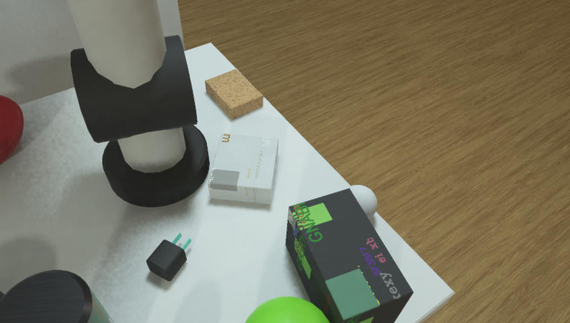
Input: Camera-to-charger @ 168,258 range (centimetres)? Reply in plain English.
Output: The camera sees the charger @ 168,258 at a depth of 41.9 centimeters.
Input: what's the gap in depth from point 151,110 to point 378,165
Report lengths in centimetres. Reply in plain English.
Output: Measured from the camera, point 378,165 sits behind point 151,110 by 101.6 centimeters.
Input: Give the range difference of point 85,271 relative to point 365,314. Report lengths in centimetres. Reply in plain English.
Output: Point 85,271 is farther from the camera than point 365,314 by 8.4 centimeters.
Input: Depth reading at the box @ 234,93 (centimetres)? Reply in plain English.
Output: The camera is separated from the box @ 234,93 by 59.5 centimeters.
Input: What's nearer the camera in this picture, point 446,5 or point 437,165? Reply in plain English.
Output: Measured from the camera, the closer of point 446,5 and point 437,165 is point 437,165.
Input: What's the depth of point 249,196 in this frame (centimetres)? Reply in plain English.
Output: The image puts point 249,196 at a depth of 49.0 centimeters.
Input: dist point 249,196 to point 446,5 (centimetres)? Reply in plain English.
Output: The distance from point 249,196 to point 446,5 is 206.3 centimeters.
